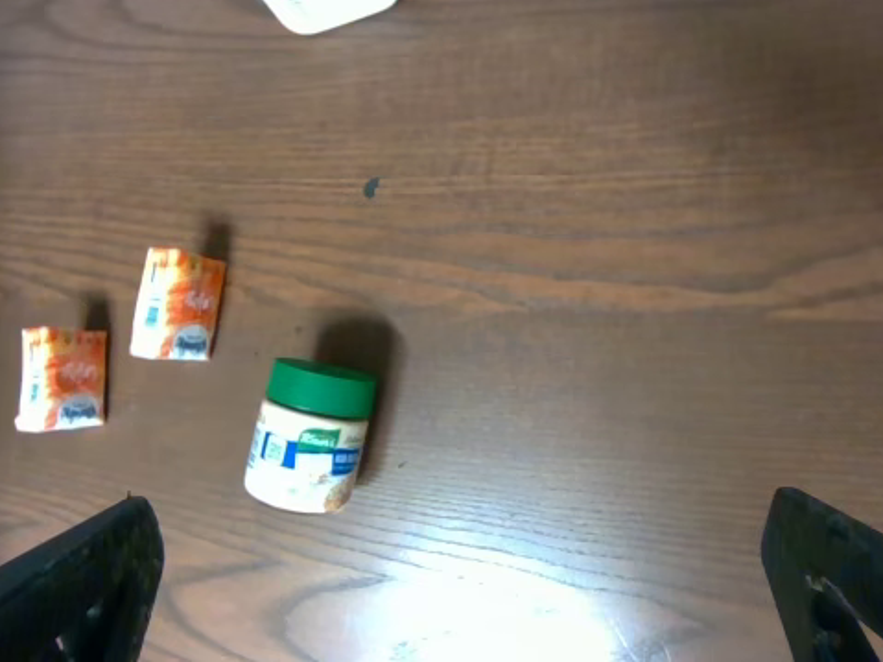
TCP approach offset of the green-lidded jar: 228 millimeters
gripper advance to level with the packet at (176, 312): 297 millimeters
side shift to align with the packet at (176, 312): left by 188 millimeters
